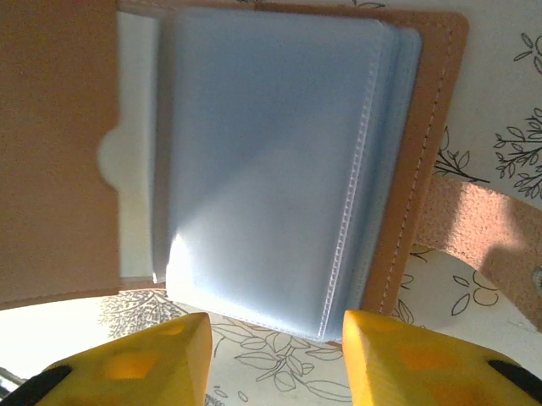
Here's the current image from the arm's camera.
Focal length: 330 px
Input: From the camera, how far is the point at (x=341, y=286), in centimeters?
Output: 10.1
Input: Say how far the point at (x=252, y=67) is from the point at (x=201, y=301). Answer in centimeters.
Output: 7.7
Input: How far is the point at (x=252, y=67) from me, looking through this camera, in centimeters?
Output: 9.0
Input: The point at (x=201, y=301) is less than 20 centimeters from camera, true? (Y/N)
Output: Y
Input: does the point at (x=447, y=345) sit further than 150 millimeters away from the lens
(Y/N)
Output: N
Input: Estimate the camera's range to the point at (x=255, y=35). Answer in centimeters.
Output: 8.8
